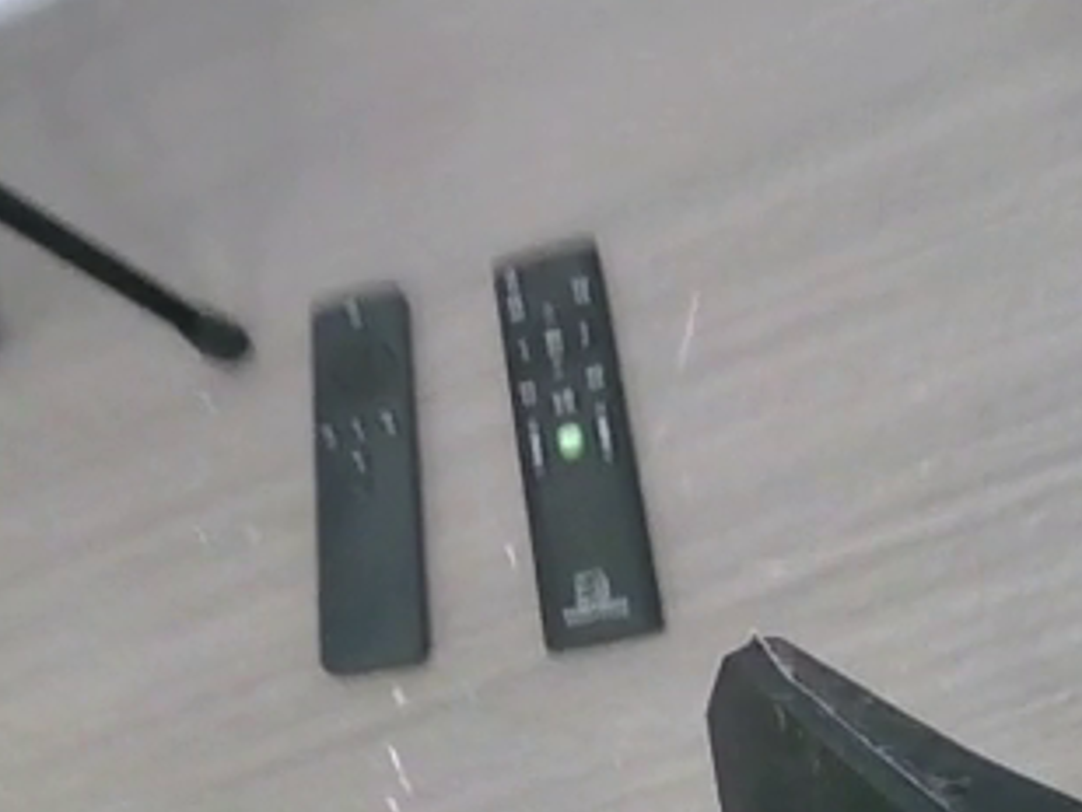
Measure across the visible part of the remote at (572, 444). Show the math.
Real size ≈ 3.9 cm
Opposite edges: (517, 454), (627, 435)
Size in the image = √((627 − 517)² + (454 − 435)²) = 112 px
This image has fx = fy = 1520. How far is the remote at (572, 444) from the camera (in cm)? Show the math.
Depth = focal length × real size / size in the image = 1520 × 3.9 / 112 = 52.9 cm
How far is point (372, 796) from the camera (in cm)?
51.7
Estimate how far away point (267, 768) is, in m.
0.536
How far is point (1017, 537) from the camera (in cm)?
46.7
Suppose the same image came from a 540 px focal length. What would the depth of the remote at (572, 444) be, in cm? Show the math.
Depth = focal length × real size / size in the image = 540 × 3.9 / 112 = 18.8 cm
